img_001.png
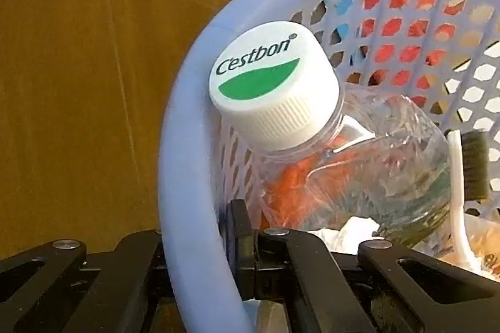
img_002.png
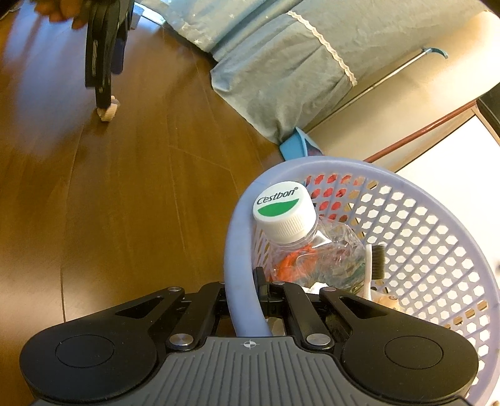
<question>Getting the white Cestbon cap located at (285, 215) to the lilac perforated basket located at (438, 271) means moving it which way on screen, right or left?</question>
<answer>Right</answer>
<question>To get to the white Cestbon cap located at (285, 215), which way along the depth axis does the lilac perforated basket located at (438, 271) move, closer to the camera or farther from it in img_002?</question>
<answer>Closer</answer>
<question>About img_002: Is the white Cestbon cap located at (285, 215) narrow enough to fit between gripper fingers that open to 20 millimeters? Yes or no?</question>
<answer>No</answer>
